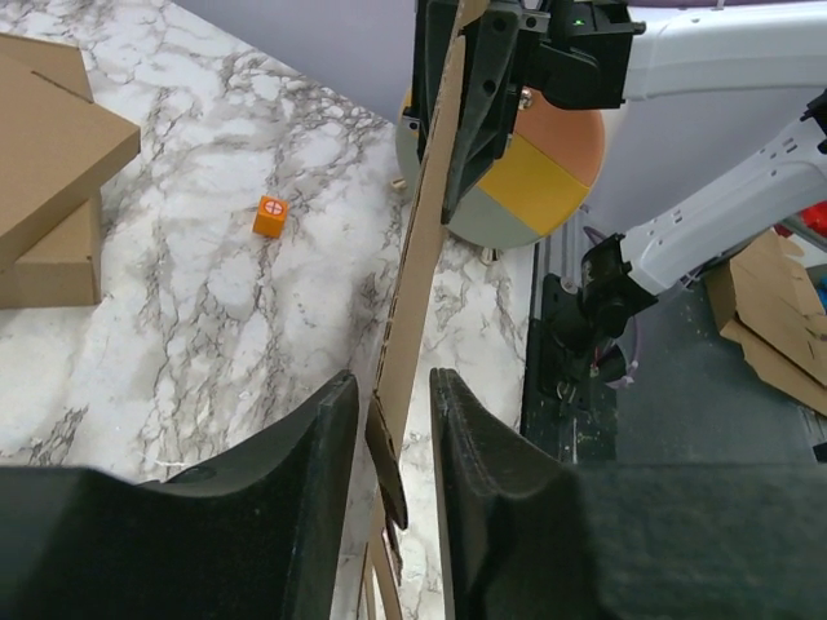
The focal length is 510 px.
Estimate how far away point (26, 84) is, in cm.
39.8
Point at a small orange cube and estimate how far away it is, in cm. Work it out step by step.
Location: (269, 215)
Endpoints: (264, 236), (276, 198)
Apparent span = √((276 − 264)² + (236 − 198)²) = 40 px
Physical span ≈ 4.2 cm
Distance from the camera = focal length × physical span ÷ apparent span = 510 × 4.2 ÷ 40 = 53.5 cm
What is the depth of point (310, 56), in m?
0.748
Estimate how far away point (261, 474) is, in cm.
7.3
